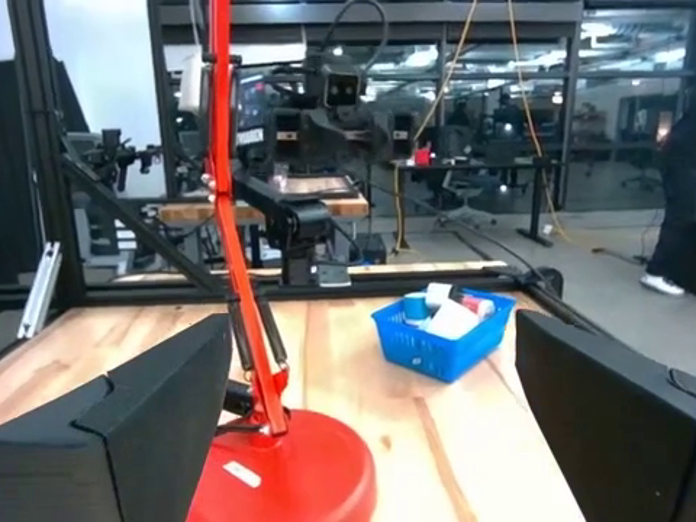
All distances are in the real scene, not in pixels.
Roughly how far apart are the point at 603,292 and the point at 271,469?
10.724 ft

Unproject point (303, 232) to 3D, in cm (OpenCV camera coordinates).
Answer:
(-6.7, -4.3, 71.7)

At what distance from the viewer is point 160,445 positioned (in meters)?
0.071

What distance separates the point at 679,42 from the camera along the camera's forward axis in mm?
4547

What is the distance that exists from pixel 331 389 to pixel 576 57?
509.6cm

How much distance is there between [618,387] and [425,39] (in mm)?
5042

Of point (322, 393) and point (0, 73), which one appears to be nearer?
point (322, 393)

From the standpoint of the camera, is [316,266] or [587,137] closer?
[316,266]

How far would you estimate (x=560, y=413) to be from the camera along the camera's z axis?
90 mm

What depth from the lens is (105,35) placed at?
2.755 m

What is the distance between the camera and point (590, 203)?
484.9 centimetres

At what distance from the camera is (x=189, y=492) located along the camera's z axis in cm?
8.3

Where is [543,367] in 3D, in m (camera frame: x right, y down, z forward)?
(0.039, 0.021, 0.095)

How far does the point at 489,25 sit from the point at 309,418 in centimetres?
498.4

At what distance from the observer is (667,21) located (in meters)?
4.518

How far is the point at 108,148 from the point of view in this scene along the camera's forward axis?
1.786 m

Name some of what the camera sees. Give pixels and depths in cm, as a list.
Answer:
- blue tray (442, 332): 50.2 cm

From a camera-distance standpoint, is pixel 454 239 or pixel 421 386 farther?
pixel 454 239
